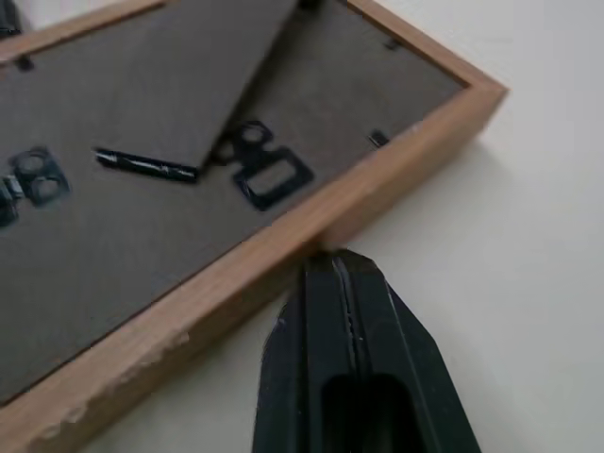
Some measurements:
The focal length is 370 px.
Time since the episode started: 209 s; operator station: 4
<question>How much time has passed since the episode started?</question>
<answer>209 s have passed since the episode started.</answer>
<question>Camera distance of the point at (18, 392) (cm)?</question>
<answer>7.1 centimeters</answer>
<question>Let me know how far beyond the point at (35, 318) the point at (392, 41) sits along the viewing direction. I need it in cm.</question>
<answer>4.8 centimeters</answer>
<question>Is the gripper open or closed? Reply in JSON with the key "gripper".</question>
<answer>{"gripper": "closed"}</answer>
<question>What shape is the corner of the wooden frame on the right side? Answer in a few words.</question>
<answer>A right-angled corner</answer>
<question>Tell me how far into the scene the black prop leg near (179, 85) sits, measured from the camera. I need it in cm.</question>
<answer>11.7 centimeters</answer>
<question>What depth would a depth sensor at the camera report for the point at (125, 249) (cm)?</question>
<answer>9.0 centimeters</answer>
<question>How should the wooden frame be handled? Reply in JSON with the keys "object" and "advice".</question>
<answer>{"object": "wooden frame", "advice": "Hold it by its wooden edge, lift it gently and avoid pulling on the hinged stand."}</answer>
